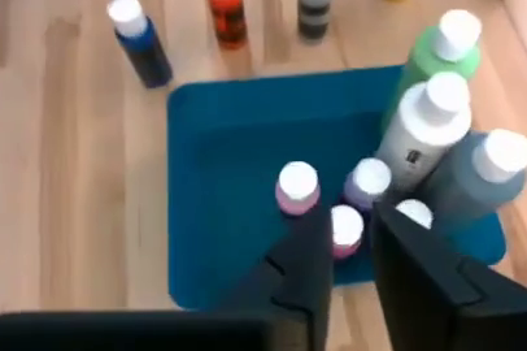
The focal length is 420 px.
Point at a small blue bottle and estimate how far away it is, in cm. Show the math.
Location: (475, 181)
Endpoints: (455, 146), (496, 209)
Apparent span = √((496 − 455)² + (209 − 146)²) = 75 px
Physical span ≈ 4.7 cm
Depth = focal length × physical span / apparent span = 420 × 4.7 / 75 = 26.3 cm
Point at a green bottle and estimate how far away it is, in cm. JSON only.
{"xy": [444, 51], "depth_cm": 29.1}
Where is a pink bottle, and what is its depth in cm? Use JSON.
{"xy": [345, 219], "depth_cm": 29.0}
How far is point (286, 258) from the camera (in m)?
0.075
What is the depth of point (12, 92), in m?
0.426
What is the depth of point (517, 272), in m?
0.383
